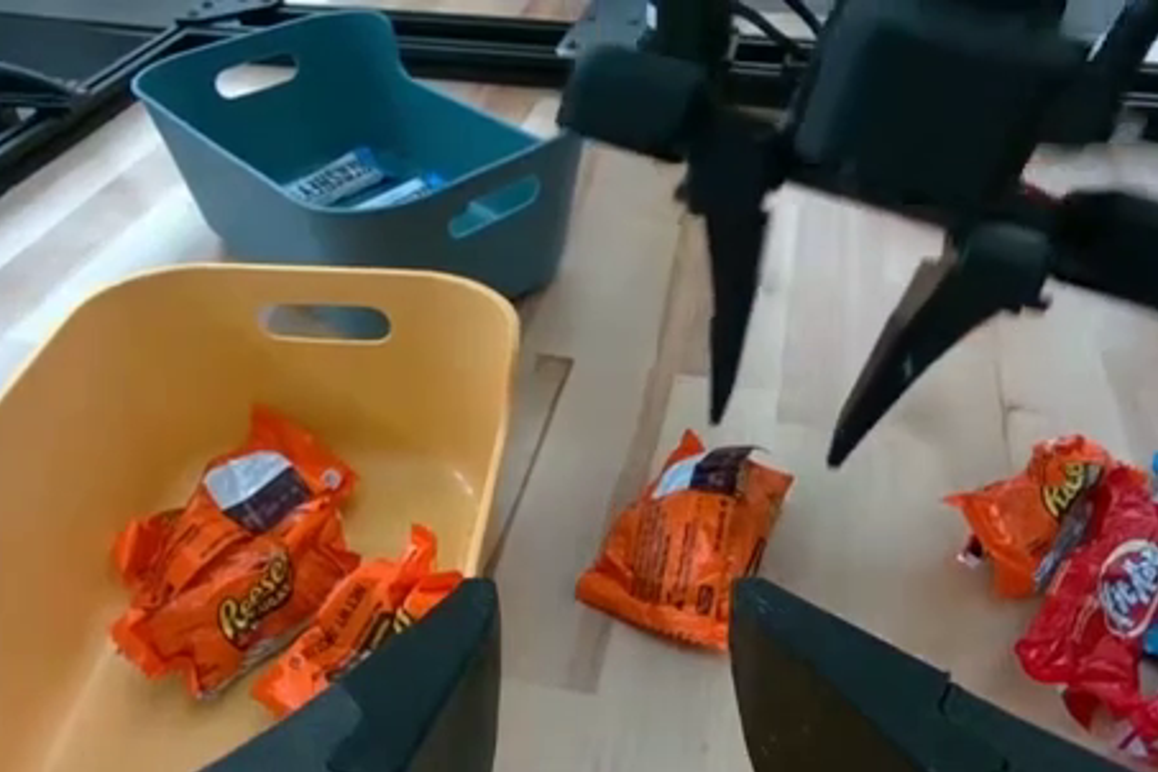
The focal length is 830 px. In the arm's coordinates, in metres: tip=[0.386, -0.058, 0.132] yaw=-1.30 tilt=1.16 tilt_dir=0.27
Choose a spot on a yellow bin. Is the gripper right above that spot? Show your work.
Yellow bin: at (24, 512)
Where the gripper would land: below the picture
Error right in the picture ~ -0.157 m
Error up in the picture ~ 0.095 m
Picture right, in the arm's axes = (cos(yaw), sin(yaw)) = (cos(-1.30), sin(-1.30)) = (0.267, -0.964)
Picture up, in the arm's axes = (-sin(yaw), cos(yaw)) = (0.964, 0.267)
Move = error right * picture right + error up * picture up = -0.157 * (0.267, -0.964) + 0.095 * (0.964, 0.267) = (0.050, 0.177) m
Target = tip + move = (0.386, -0.058) + (0.050, 0.177) = (0.436, 0.119) m
Length of the move = sqrt(0.050**2 + 0.177**2) = 0.184 m
Lined up (within 0.02 m)? 0.184 >= 0.02, so no
